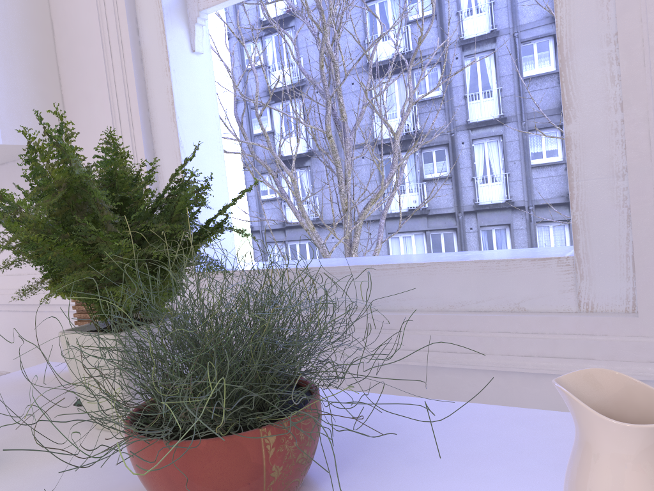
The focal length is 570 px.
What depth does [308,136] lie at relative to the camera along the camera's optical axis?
5306 mm

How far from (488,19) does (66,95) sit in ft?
11.4

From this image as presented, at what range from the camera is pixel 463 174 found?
456 cm

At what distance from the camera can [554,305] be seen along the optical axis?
3.66 ft

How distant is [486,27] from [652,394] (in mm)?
4323

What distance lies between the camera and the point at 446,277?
4.03 ft

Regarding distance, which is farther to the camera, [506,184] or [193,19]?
[506,184]

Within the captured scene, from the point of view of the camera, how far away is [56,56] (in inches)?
71.4

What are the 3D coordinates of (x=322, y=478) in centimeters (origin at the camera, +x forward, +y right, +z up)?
(70, -1, -29)

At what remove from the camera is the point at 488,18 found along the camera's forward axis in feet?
14.1

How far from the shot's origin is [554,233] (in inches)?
167

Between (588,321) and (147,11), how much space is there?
141cm

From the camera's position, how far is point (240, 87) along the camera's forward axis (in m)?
5.68

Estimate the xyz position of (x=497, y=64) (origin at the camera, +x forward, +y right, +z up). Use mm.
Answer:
(4318, 1298, 1380)

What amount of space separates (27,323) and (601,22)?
6.71ft

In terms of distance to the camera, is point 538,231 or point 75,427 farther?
point 538,231

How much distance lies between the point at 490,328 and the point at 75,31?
1.51 m

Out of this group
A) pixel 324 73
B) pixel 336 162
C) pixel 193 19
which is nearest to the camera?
pixel 193 19

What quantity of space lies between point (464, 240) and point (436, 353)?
3526 mm

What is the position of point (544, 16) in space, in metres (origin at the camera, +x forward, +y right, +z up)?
(4.10, 1.58, 1.65)

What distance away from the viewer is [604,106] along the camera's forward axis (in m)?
1.03

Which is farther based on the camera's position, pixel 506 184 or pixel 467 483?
pixel 506 184

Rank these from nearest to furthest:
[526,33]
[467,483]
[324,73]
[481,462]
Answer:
[467,483] → [481,462] → [324,73] → [526,33]
